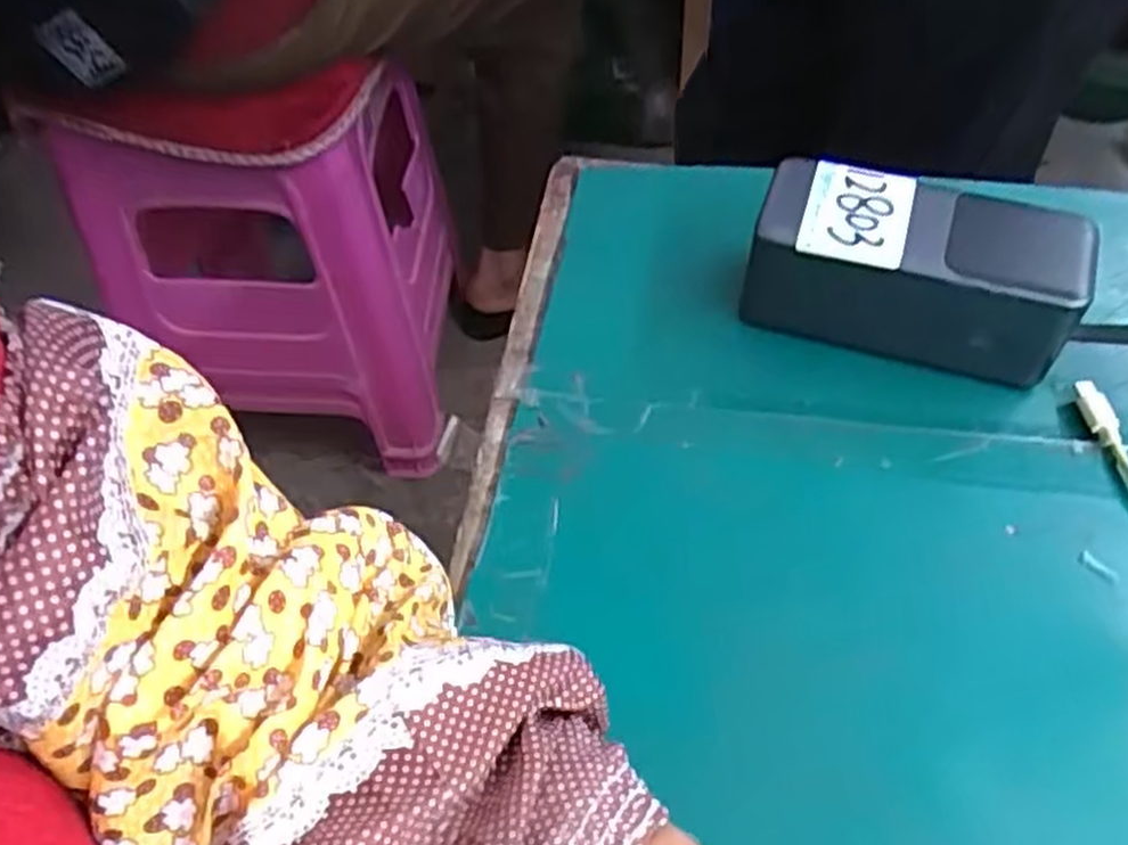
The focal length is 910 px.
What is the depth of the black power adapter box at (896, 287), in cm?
38.1
